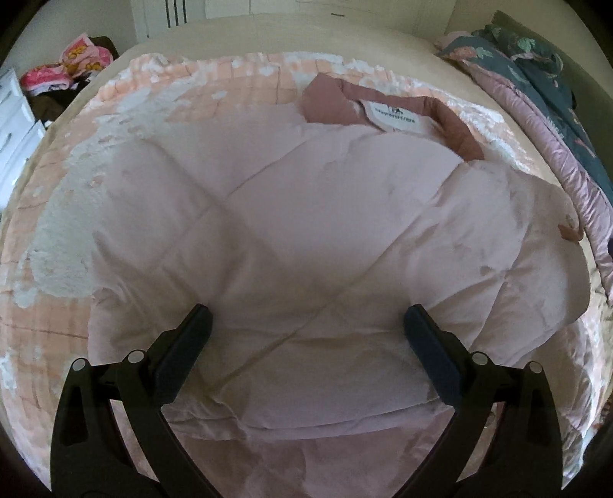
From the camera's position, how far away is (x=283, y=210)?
113 mm

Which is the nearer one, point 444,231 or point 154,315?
point 154,315

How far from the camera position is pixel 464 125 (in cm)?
23.9

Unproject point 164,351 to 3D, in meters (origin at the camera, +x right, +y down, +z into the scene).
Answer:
(-0.050, 0.038, 0.065)

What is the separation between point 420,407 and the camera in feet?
0.27

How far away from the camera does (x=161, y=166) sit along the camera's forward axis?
11.3 cm

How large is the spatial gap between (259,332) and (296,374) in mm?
24

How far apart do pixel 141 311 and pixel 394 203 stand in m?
0.14

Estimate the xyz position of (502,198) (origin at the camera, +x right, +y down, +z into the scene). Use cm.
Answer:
(14.0, -3.3, 12.4)

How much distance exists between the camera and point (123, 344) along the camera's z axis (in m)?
0.08

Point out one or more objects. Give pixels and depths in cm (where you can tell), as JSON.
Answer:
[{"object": "pale pink quilted jacket", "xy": [307, 230], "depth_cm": 11.1}, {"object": "teal-and-pink duvet", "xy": [536, 88]}, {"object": "white label", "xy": [395, 117], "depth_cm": 23.7}, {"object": "peach-and-white blanket", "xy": [77, 215]}]

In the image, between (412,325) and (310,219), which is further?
(310,219)

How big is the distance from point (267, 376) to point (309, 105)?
22.6 cm

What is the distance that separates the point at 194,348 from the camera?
81mm

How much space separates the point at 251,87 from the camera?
277mm

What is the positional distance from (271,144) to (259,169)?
19 millimetres

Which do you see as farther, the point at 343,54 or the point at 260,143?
the point at 343,54

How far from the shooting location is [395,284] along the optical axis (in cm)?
10.4
